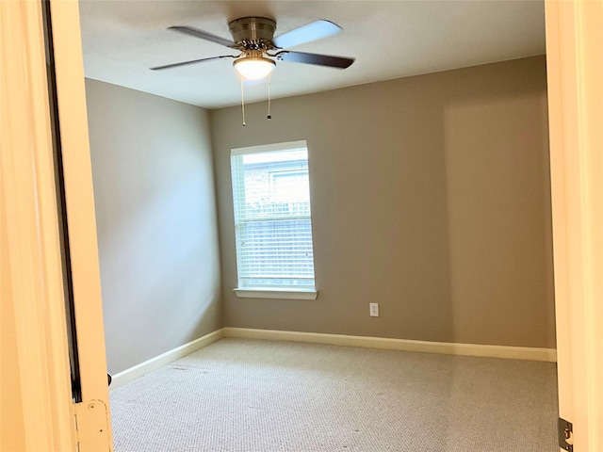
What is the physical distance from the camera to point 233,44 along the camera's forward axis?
269 centimetres

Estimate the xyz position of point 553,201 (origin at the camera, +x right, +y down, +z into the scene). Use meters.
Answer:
(0.43, -0.04, 0.84)

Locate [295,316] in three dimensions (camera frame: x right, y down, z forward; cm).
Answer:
(-6, 88, 480)

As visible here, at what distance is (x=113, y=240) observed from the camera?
3.85 metres

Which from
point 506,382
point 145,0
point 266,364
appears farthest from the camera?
point 266,364

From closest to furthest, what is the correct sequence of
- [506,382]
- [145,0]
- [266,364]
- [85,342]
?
[85,342], [145,0], [506,382], [266,364]

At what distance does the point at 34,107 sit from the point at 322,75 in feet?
11.1

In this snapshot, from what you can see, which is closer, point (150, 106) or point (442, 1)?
point (442, 1)

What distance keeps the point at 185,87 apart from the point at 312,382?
2.59m

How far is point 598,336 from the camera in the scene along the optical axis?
2.53 feet

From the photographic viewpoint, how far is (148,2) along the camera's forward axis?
2.44 metres

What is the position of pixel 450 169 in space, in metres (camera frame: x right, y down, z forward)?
(1.22, -0.47, 4.05)

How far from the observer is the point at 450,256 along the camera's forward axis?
4098 millimetres

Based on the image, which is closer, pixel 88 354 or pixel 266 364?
pixel 88 354

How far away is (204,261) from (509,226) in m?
2.81

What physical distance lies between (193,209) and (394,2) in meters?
2.86

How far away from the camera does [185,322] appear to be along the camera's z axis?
15.1 feet

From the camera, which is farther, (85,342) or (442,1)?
(442,1)

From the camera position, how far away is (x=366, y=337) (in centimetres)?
450

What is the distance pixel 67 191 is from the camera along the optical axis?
824 mm

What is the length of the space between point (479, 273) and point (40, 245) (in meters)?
3.74

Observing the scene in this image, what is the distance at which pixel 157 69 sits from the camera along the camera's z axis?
294cm

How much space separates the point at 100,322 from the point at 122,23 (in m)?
2.28
